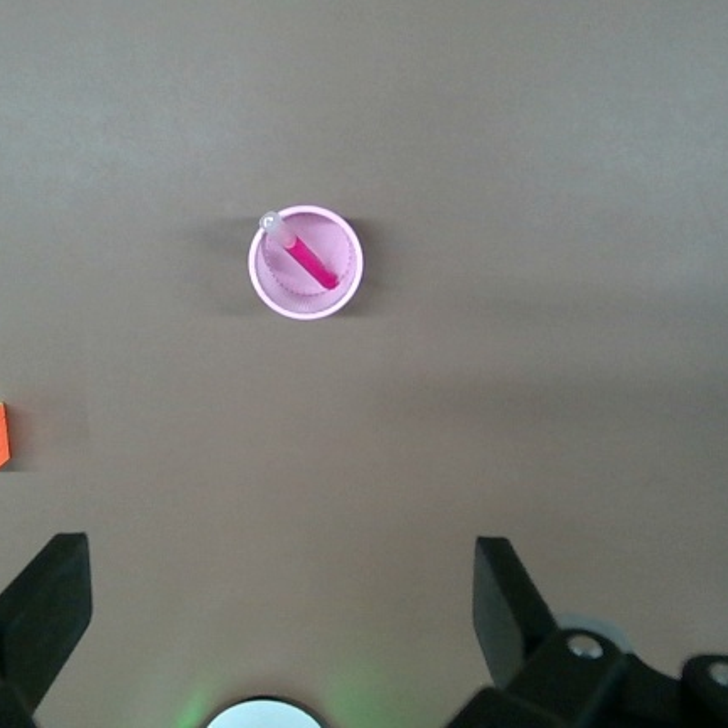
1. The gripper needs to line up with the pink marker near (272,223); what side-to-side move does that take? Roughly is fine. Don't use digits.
twenty-nine millimetres left
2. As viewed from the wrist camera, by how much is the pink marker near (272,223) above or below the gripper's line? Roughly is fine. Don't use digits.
one hundred fourteen millimetres up
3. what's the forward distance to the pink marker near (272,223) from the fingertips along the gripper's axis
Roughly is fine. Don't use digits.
three hundred forty-five millimetres
